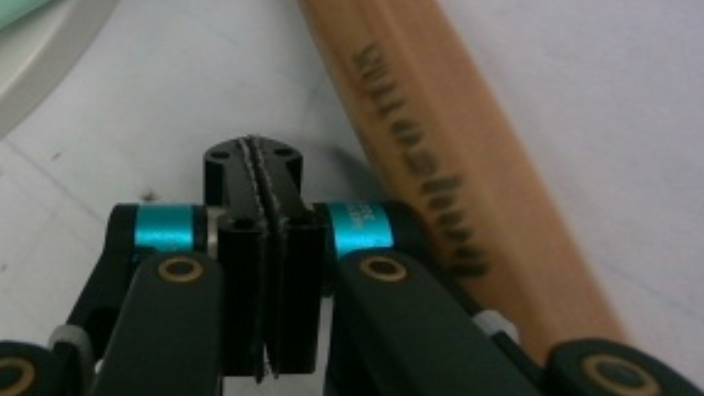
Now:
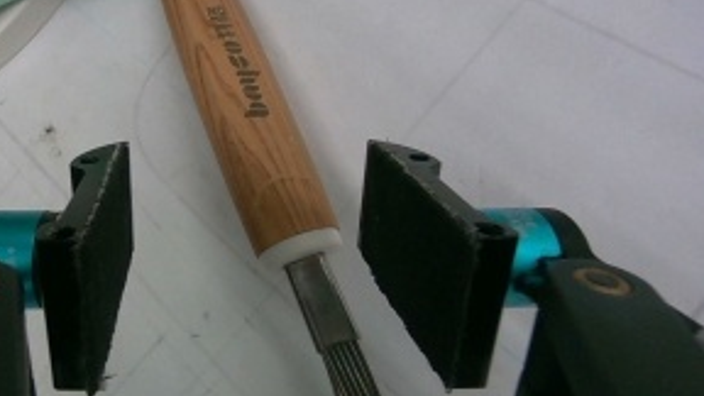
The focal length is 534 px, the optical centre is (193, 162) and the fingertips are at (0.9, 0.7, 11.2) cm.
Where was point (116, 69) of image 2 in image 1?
[247, 93]
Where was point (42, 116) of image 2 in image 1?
[131, 175]
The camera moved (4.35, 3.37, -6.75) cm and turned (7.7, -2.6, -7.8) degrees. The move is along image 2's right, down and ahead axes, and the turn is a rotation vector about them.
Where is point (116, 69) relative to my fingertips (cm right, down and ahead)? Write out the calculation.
Match in image 1: (247, 93)
Lens distortion: small
Corrected for the turn = (247, 93) rotated by (-7.7, 2.6, 7.8) degrees = (275, 174)
Disparity in x = 275 − 116 = 159 px
Pixels from centre = 275 − 193 = 82 px
Depth = (focal length × move right − pixels from centre × move ahead) ÷ disparity = (534 × 4.35 − 82 × (-6.75)) ÷ 159 = (2322.9 − (-553.5)) ÷ 159 = 2876.4 ÷ 159 = 18.1 cm
Right of the camera = (x − centre x) × depth ÷ focal length = (116 − 193) × 18.1 ÷ 534 = -2.6 cm
Down from the camera = (y − centre y) × depth ÷ focal length = (69 − 162) × 18.1 ÷ 534 = -3.2 cm
Offset = (right, down, depth) − fingertips = (-2.6, -3.2, 18.1) − (0.9, 0.7, 11.2) = (-3.5, -3.9, 6.9) cm
Between the fingers? no
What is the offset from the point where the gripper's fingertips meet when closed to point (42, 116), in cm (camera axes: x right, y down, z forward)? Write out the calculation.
Match in image 1: (131, 175)
Lens distortion: small
Corrected for the turn = (131, 175) rotated by (-7.7, 2.6, 7.8) degrees = (149, 240)
Disparity in y = 240 − 116 = 124 px
Pixels from centre = 240 − 162 = 78 px
Depth = (focal length × move down − pixels from centre × move ahead) ÷ disparity = (534 × 3.37 − 78 × (-6.75)) ÷ 124 = (1799.58 − (-526.5)) ÷ 124 = 2326.08 ÷ 124 = 18.8 cm
Right of the camera = (x − centre x) × depth ÷ focal length = (42 − 193) × 18.8 ÷ 534 = -5.3 cm
Down from the camera = (y − centre y) × depth ÷ focal length = (116 − 162) × 18.8 ÷ 534 = -1.6 cm
Offset = (right, down, depth) − fingertips = (-5.3, -1.6, 18.8) − (0.9, 0.7, 11.2) = (-6.2, -2.3, 7.6) cm
Between the fingers? no
